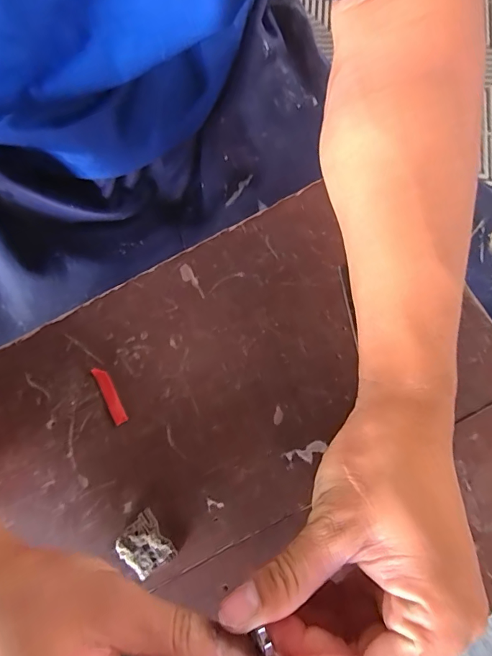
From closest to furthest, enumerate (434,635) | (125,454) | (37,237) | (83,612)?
(434,635) → (83,612) → (125,454) → (37,237)

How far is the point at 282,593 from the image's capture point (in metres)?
0.17

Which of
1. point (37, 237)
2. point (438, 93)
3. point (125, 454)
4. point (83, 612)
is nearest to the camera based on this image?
point (83, 612)

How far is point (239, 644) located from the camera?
6.74 inches

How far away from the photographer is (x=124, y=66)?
305mm

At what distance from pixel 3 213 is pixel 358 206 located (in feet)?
1.03

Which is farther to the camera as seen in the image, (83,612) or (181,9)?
(181,9)

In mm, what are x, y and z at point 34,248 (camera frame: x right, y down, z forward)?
(-192, -72, 384)

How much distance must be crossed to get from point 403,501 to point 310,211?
7.03 inches

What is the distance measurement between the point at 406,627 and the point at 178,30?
33.8 cm

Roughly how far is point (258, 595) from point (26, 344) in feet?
0.65

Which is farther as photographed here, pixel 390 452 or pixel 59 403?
pixel 59 403

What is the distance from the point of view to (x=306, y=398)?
0.811 feet

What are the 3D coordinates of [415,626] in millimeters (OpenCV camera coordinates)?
(60, 105, 149)

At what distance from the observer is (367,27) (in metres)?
0.23

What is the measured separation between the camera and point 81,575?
0.18 m

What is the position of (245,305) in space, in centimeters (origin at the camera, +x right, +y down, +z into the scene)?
(0.0, -1.4, 26.1)

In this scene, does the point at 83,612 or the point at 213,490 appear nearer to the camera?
the point at 83,612

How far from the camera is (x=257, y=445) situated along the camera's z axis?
241mm

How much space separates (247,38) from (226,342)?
1.016 feet

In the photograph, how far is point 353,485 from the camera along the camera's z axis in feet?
0.59

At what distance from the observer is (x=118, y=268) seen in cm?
40.1

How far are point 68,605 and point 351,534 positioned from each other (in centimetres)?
11.6
